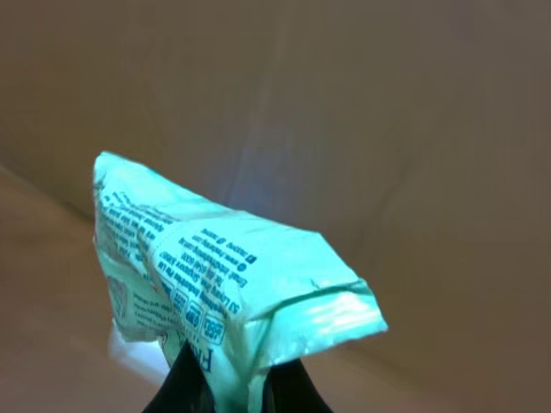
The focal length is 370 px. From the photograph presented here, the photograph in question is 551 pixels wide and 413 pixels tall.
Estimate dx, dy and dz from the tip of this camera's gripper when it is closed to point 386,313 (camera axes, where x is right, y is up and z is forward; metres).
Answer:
(0.137, -0.092, 0.354)

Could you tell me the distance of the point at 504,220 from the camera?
321 mm

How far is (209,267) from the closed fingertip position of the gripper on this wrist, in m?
0.027

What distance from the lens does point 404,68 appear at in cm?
27.2

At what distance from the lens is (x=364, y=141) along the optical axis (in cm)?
32.2

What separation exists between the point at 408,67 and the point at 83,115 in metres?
0.365

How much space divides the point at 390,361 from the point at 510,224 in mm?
264

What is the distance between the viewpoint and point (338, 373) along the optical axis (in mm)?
475

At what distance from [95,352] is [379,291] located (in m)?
0.333

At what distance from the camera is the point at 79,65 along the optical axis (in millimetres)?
387

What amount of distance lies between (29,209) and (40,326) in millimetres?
192

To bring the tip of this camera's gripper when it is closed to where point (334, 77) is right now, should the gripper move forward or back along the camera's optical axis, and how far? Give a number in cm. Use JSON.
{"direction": "forward", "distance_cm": 20.0}

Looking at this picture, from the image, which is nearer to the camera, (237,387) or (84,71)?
(237,387)

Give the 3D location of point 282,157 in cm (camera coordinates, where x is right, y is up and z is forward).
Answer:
(0.7, 4.7, 36.3)

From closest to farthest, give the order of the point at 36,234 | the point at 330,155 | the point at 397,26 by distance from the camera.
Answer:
the point at 397,26
the point at 330,155
the point at 36,234

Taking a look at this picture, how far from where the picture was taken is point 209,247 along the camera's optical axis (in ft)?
0.274

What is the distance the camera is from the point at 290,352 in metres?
0.068

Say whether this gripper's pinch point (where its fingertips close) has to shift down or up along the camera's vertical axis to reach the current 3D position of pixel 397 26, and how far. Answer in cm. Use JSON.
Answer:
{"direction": "up", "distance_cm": 15.7}

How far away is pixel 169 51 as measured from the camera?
33.4 cm

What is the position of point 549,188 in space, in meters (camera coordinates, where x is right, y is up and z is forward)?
(0.204, 0.013, 0.291)

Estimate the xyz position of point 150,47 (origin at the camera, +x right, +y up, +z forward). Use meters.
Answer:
(-0.117, 0.149, 0.339)

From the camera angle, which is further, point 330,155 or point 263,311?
point 330,155

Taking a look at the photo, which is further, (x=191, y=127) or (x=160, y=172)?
(x=160, y=172)

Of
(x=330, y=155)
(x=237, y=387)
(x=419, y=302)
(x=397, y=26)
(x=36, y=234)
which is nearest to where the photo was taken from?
(x=237, y=387)

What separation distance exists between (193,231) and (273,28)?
24.7 cm

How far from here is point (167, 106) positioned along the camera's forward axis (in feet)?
1.233

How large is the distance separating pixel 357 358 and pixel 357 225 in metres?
0.215
